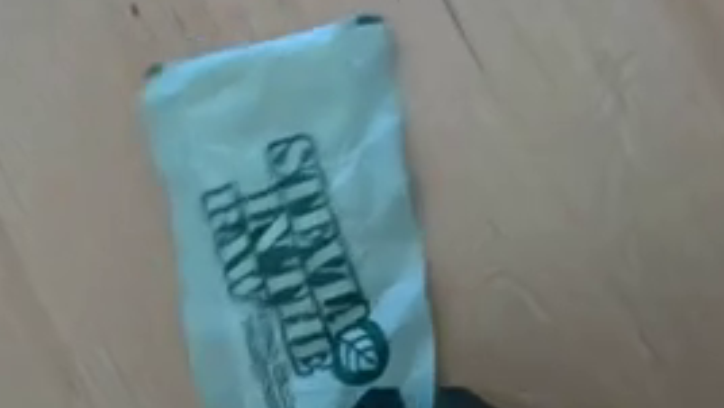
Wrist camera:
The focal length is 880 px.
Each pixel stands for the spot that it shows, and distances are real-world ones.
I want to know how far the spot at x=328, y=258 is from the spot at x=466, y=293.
Best guess: 1.7 centimeters.
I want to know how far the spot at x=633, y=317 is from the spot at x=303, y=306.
Best guess: 3.7 centimeters.
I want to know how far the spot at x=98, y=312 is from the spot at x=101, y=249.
Best guess: 0.9 centimeters.
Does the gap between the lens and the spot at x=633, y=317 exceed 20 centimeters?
Nope.
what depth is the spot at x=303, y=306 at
Close to 10.4 centimeters.
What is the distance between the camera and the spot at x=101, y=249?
The spot at x=101, y=249 sits about 12.1 centimeters away.
